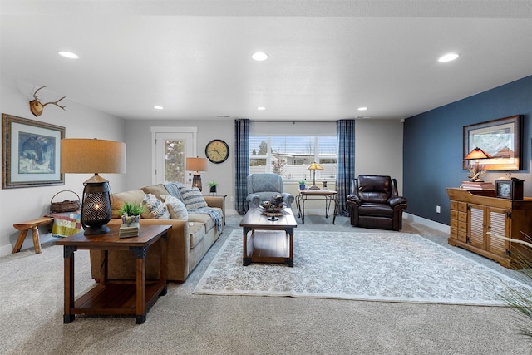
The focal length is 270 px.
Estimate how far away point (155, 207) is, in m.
2.81
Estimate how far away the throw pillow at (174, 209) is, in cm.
300.6
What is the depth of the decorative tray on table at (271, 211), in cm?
366.6
